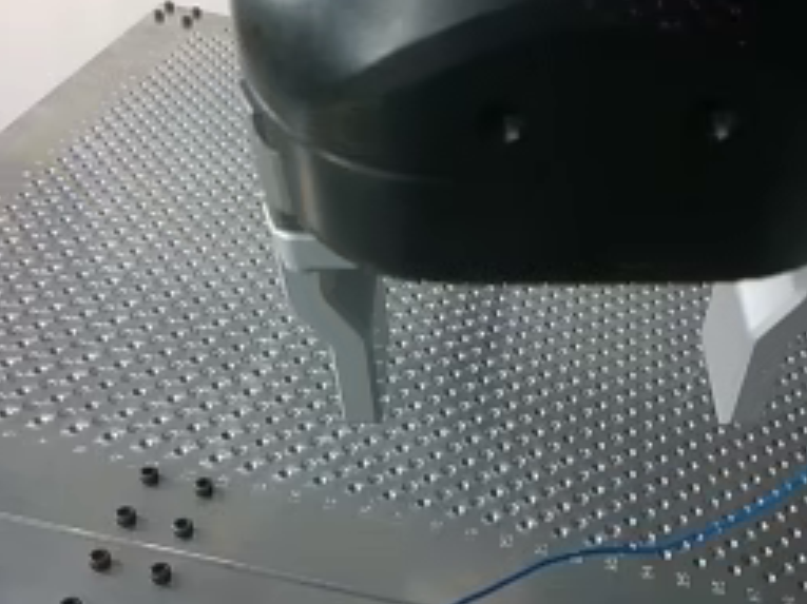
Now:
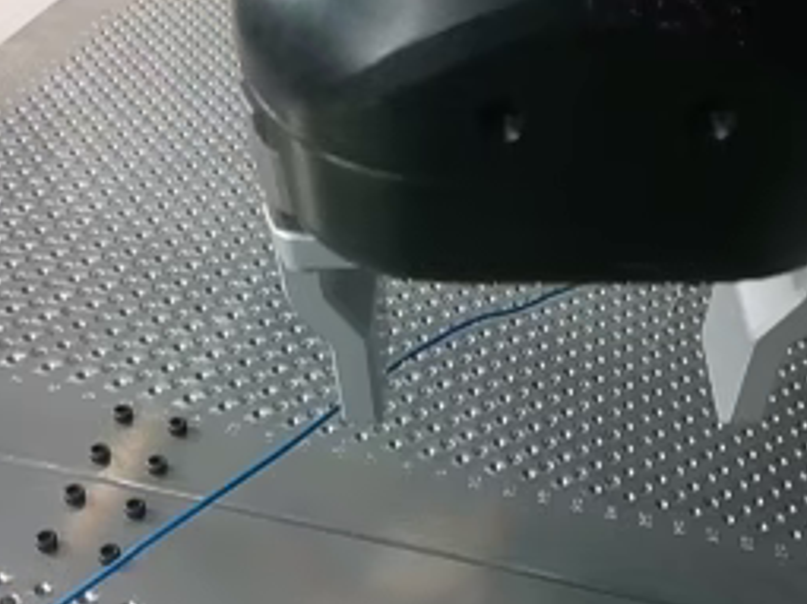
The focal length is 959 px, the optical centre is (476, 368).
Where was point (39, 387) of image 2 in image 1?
[65, 449]
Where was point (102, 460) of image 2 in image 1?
[128, 523]
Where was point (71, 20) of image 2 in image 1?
[101, 82]
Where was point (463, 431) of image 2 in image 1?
[493, 488]
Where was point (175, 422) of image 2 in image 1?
[201, 482]
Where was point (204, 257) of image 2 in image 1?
[231, 314]
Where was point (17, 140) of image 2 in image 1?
[47, 201]
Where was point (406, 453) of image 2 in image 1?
[435, 512]
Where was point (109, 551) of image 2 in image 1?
out of view
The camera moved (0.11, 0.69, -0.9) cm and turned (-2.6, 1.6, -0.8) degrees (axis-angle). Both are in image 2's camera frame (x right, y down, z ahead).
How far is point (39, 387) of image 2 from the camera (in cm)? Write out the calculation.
In image 1: (65, 449)
Lens distortion: small
Corrected for the turn = (65, 449) rotated by (2.6, -1.6, 0.8) degrees = (33, 400)
Shift in y = 400 - 387 = 13 px
Pixels from centre = 400 - 368 = 32 px
Depth = (focal length × move down - pixels from centre × move ahead) / shift = (959 × 0.69 - 32 × (-0.9)) / 13 = (661.71 - (-28.8)) / 13 = 690.51 / 13 = 53.1 cm
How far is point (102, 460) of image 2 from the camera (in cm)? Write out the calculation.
In image 1: (128, 523)
Lens distortion: small
Corrected for the turn = (128, 523) rotated by (2.6, -1.6, 0.8) degrees = (98, 475)
Shift in y = 475 - 460 = 15 px
Pixels from centre = 475 - 368 = 107 px
Depth = (focal length × move down - pixels from centre × move ahead) / shift = (959 × 0.69 - 107 × (-0.9)) / 15 = (661.71 - (-96.3)) / 15 = 758.01 / 15 = 50.5 cm
